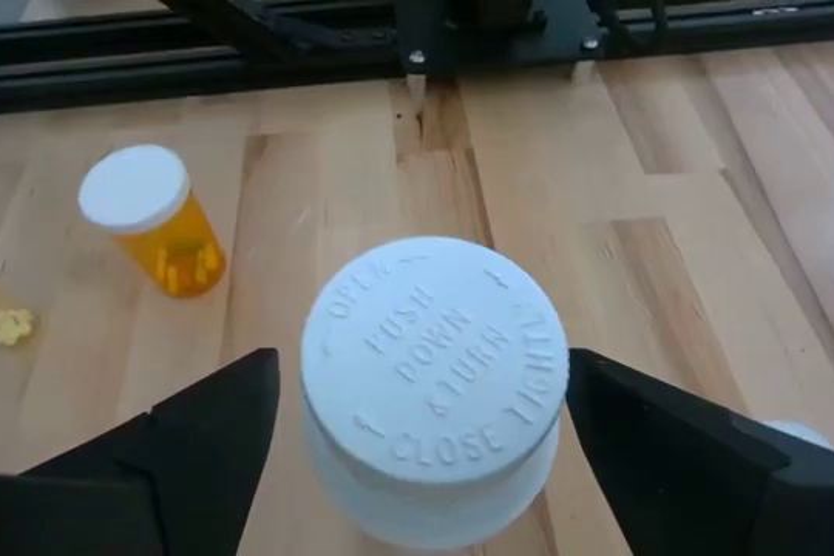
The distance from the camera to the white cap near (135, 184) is 20.8 centimetres.
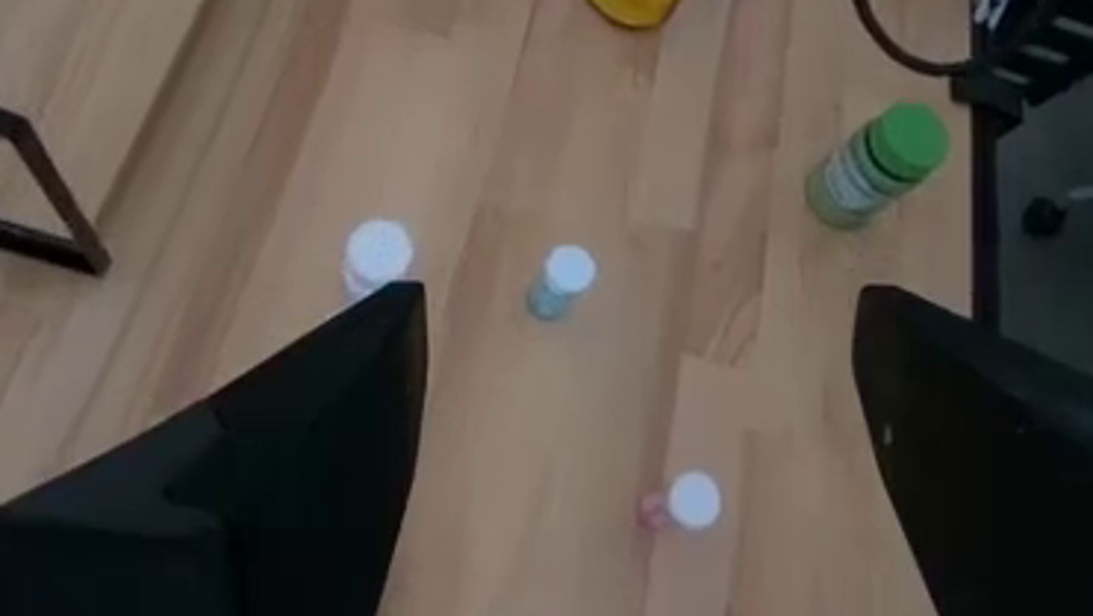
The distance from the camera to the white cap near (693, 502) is 47.4 centimetres.
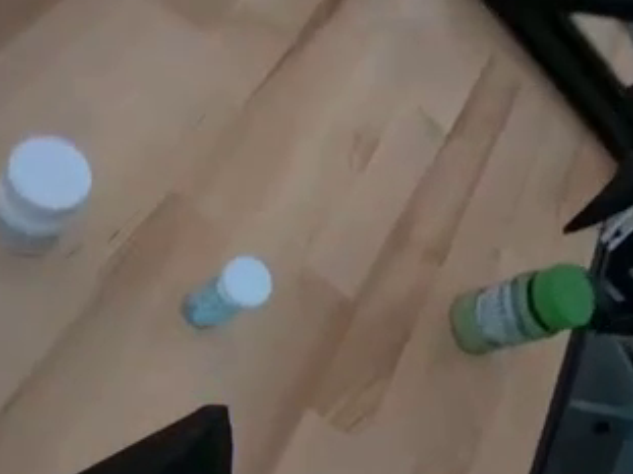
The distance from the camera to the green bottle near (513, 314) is 45.6 centimetres.
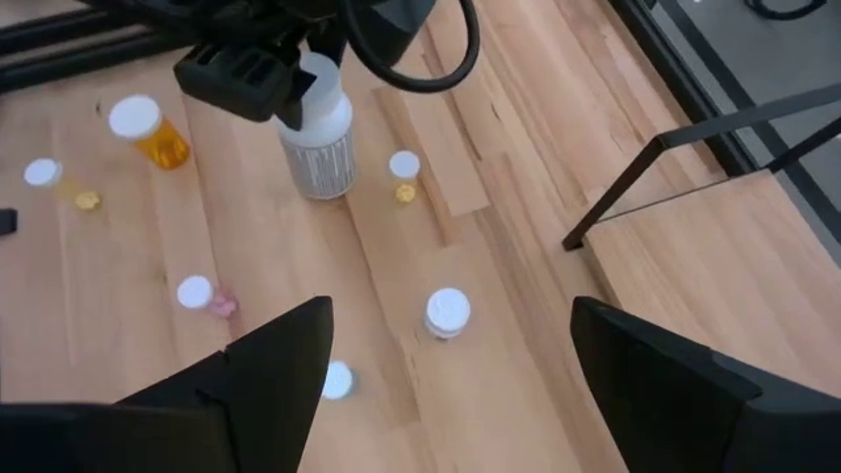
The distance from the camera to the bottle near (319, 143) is 34.6 centimetres.
